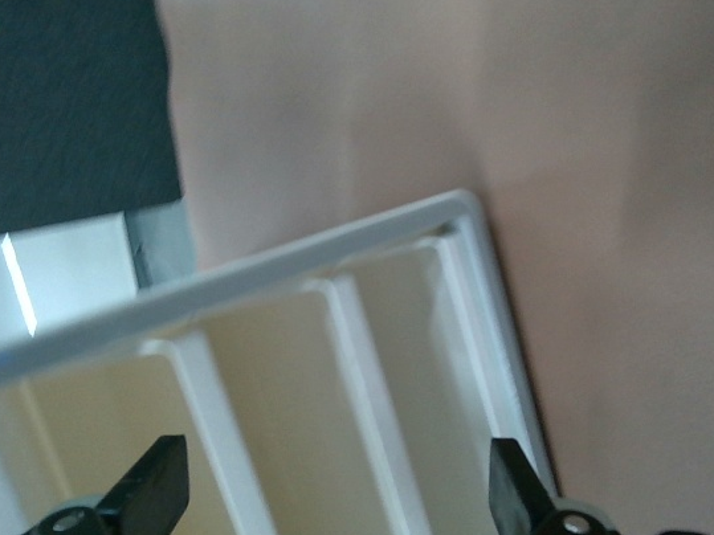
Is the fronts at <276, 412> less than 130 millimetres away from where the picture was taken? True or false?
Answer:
False.
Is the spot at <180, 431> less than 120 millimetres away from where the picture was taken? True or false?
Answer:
False.
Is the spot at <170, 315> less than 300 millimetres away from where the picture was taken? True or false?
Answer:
True.
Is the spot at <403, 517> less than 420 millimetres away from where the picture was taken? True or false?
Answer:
True.
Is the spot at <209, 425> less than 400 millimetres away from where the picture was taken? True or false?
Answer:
True.
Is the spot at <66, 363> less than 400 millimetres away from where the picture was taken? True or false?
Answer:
True.
